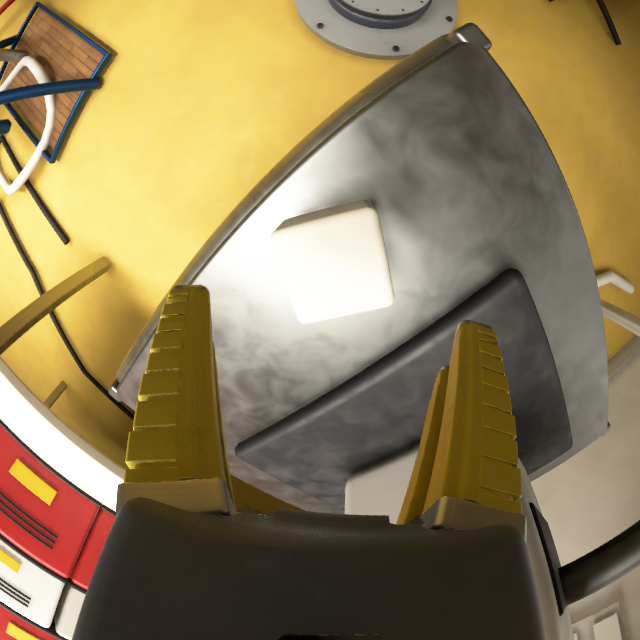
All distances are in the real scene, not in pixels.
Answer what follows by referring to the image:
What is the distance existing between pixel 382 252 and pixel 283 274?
8.3cm

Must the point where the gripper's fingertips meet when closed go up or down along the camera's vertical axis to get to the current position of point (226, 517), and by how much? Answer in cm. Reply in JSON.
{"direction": "down", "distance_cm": 3.0}

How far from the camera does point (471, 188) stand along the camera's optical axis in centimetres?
24.1

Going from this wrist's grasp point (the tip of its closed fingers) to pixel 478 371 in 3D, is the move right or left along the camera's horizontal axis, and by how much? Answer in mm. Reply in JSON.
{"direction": "right", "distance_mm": 54}

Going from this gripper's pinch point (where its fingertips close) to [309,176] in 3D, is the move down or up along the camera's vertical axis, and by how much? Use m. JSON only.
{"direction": "up", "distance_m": 0.143}

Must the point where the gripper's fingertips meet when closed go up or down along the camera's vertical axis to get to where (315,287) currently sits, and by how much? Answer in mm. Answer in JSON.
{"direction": "up", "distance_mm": 36}

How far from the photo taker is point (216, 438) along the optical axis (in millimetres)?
65

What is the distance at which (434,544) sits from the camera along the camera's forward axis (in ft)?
0.136

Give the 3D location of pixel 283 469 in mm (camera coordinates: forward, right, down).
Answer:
(448, -62, 254)

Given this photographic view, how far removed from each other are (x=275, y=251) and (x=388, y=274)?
3.73 inches

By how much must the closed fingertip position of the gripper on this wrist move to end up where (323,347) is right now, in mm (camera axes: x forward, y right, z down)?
(201, -2, 24)

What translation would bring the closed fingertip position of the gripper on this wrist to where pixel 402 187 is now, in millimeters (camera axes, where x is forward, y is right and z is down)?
(102, 72, -134)

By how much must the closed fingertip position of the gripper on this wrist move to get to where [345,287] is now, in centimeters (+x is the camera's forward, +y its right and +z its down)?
(9.4, 1.5, -3.6)

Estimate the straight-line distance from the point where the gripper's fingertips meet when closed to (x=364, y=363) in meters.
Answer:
0.220

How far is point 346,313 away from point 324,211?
0.092m

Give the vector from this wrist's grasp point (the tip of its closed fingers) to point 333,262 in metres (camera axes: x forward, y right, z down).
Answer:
(0.083, 0.005, -0.055)

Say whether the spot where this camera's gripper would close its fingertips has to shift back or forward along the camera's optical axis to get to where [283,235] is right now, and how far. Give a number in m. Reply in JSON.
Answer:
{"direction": "forward", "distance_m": 0.075}

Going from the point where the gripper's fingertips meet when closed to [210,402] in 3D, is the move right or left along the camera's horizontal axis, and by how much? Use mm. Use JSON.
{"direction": "left", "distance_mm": 36}

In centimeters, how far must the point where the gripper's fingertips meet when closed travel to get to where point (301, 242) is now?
10.6

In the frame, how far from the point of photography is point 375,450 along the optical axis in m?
0.405
